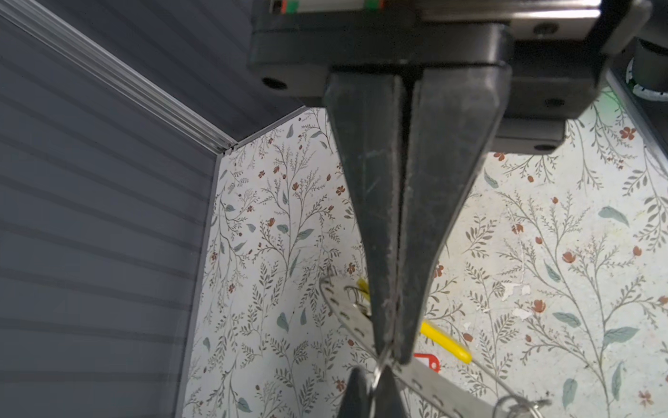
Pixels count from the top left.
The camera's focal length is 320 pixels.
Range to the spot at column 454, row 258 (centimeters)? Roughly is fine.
About 38 cm

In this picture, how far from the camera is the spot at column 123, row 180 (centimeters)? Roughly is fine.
About 64 cm

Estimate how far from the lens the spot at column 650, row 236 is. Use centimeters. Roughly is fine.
About 28 cm

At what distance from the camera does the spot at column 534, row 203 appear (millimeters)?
About 347 mm

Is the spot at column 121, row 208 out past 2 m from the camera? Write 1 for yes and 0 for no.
0

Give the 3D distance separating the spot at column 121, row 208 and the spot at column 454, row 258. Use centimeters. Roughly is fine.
About 58 cm

